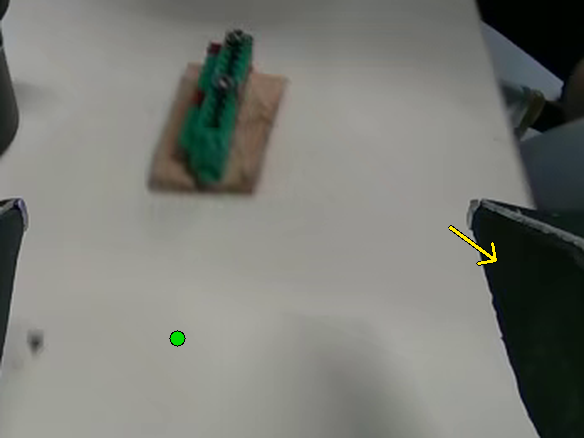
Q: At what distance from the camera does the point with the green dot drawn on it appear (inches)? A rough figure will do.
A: 5
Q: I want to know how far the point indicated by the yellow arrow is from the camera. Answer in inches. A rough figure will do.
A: 4
